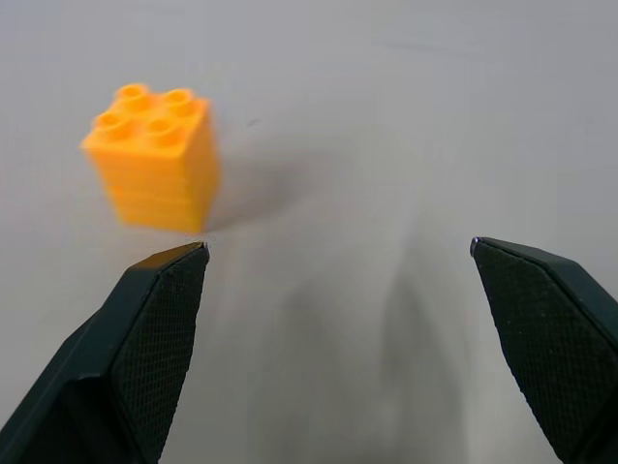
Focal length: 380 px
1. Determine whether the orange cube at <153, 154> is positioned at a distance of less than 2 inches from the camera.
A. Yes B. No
B.
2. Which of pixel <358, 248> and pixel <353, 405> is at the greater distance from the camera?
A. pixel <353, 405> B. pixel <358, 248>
B.
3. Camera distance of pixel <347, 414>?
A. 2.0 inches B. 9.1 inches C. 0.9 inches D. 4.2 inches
D.
